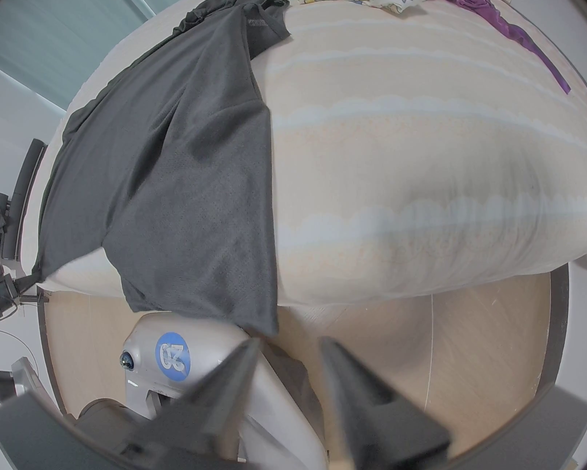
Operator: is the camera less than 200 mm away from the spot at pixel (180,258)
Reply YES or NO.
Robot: YES.
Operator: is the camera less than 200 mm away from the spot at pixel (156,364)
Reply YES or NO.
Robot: NO.
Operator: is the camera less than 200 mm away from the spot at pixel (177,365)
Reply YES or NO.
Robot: NO.
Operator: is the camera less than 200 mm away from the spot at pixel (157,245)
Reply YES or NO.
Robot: YES.
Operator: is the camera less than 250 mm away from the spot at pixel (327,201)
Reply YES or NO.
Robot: YES.
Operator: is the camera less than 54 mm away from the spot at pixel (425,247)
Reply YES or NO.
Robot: NO.
